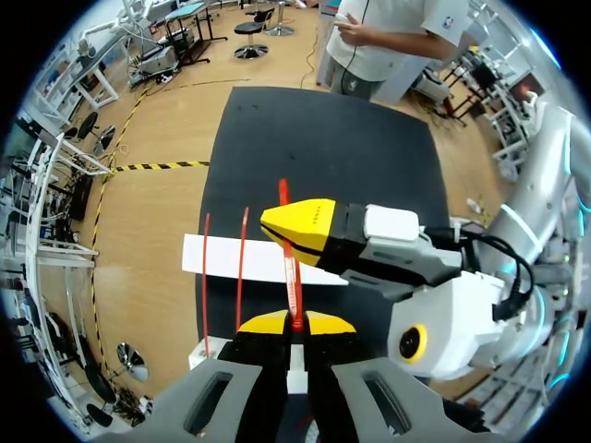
depth of the spot at pixel (193,132)
Give it in centimeters. Answer in JSON.

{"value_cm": 121.6}

Depth comparison between the spot at pixel (210,200) and the white rectangular box at (223,259): which is farther? Answer in JSON.

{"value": "spot at pixel (210,200)"}

How far would I have to move to get from the white rectangular box at (223,259) to the spot at pixel (170,304) in a straight line, in centimeters? Answer in JSON.

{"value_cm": 114.5}

Where along the depth axis is the spot at pixel (170,304), counting from the camera, in centimeters? Answer in JSON.

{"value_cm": 102.7}

The spot at pixel (182,219) and the spot at pixel (392,135): distance, in centimeters? Answer in JSON.

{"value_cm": 124.3}

If I'm looking through this camera, how far away is the spot at pixel (182,219), in centimeters? Answer in JSON.

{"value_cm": 111.9}

